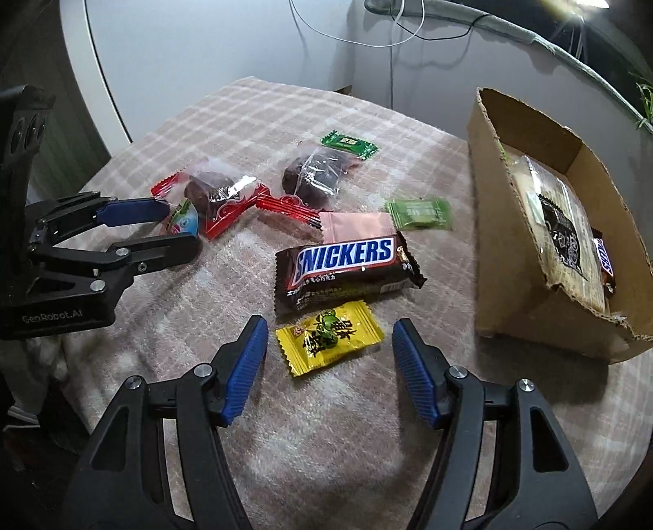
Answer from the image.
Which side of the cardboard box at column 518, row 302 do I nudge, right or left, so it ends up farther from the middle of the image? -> left
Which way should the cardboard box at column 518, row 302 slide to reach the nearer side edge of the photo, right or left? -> right
